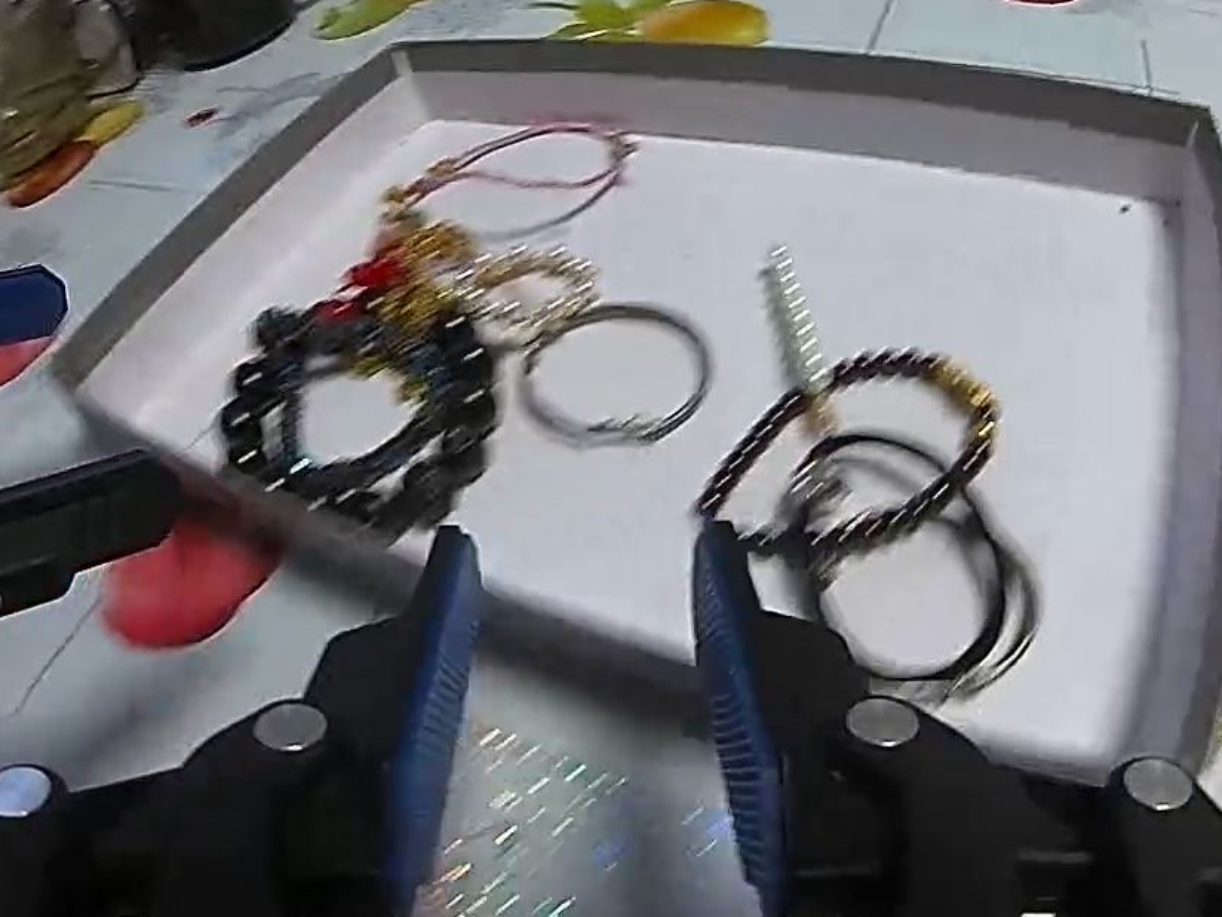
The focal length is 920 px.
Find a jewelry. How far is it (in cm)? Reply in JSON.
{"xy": [599, 315], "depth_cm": 25.2}
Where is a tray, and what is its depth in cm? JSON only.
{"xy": [1044, 235], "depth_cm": 23.6}
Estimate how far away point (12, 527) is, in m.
0.119
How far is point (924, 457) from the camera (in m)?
0.194
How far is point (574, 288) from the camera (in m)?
0.263
